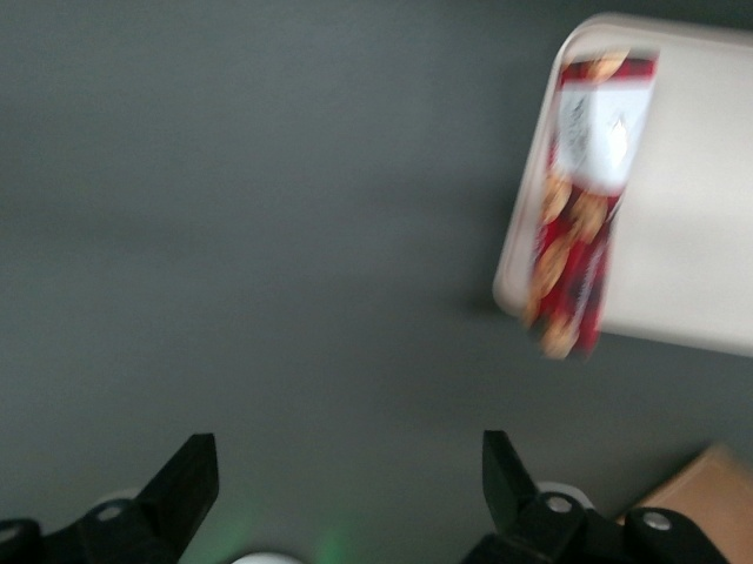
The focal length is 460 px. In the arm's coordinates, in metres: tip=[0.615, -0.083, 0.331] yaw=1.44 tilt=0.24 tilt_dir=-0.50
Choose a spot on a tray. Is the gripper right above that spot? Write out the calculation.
Tray: pixel (680, 270)
Where the gripper would land: (393, 218)
Error right in the image ≈ 0.285 m
Error up in the image ≈ -0.049 m
Image right, in the arm's axes = (cos(yaw), sin(yaw)) = (cos(1.44), sin(1.44)) = (0.130, 0.991)
Image up, in the arm's axes = (-sin(yaw), cos(yaw)) = (-0.991, 0.130)
Move = error right · image right + error up · image up = 0.285 · (0.130, 0.991) + (-0.049) · (-0.991, 0.130) = (0.086, 0.276) m
New position = tip + move = (0.615, -0.083) + (0.086, 0.276) = (0.701, 0.193) m
Distance to move = √(0.086² + 0.276²) = 0.289 m
Lined up (within 0.02 m)? 0.289 ≥ 0.02, so no
